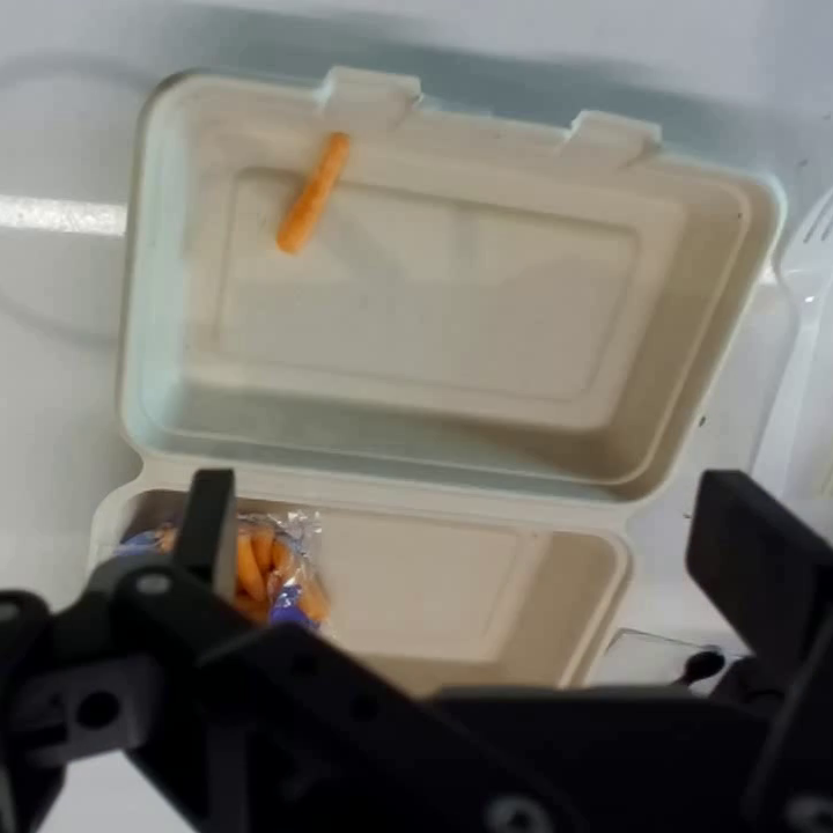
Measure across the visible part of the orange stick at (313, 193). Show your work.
Actual size ≈ 4.7 cm
Edge pixels: (285, 251), (344, 133)
Size in pixels = √((344 - 285)² + (251 - 133)²) = 132 px
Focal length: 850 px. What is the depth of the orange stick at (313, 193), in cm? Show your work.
Distance = focal length × actual size / size in pixels = 850 × 4.7 / 132 = 30.3 cm
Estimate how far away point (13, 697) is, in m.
0.09
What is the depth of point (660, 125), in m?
0.31
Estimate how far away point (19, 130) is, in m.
0.30
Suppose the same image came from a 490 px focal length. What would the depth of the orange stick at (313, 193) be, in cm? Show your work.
Distance = focal length × actual size / size in pixels = 490 × 4.7 / 132 = 17.4 cm
